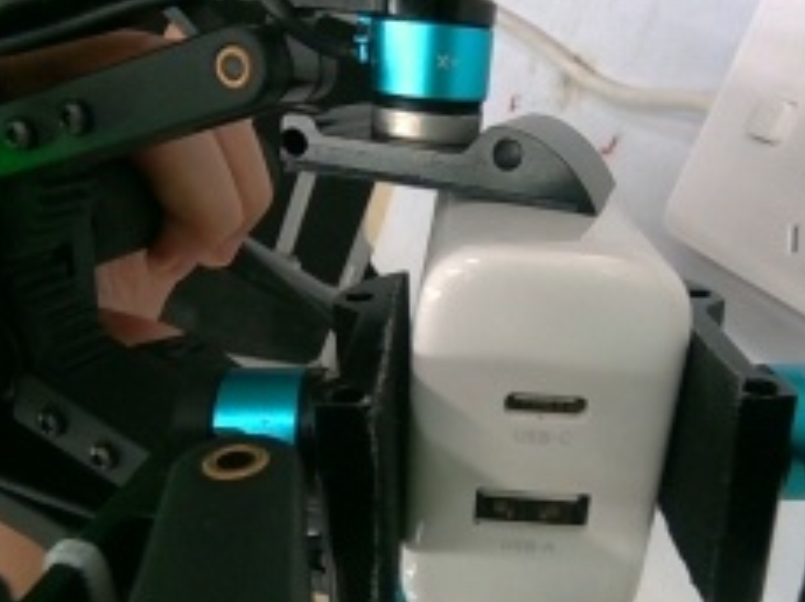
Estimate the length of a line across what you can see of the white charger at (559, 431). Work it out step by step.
Actual size ≈ 3.1 cm
Endpoints: (412, 405), (664, 450)
Apparent size = √((664 − 412)² + (450 − 405)²) = 256 px
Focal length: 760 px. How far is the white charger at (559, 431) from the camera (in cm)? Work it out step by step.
Depth = focal length × actual size / apparent size = 760 × 3.1 / 256 = 9.2 cm
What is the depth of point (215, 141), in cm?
16.0
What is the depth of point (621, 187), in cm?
31.7
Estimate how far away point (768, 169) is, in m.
0.215
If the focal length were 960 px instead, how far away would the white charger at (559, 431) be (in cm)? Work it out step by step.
Depth = focal length × actual size / apparent size = 960 × 3.1 / 256 = 11.6 cm
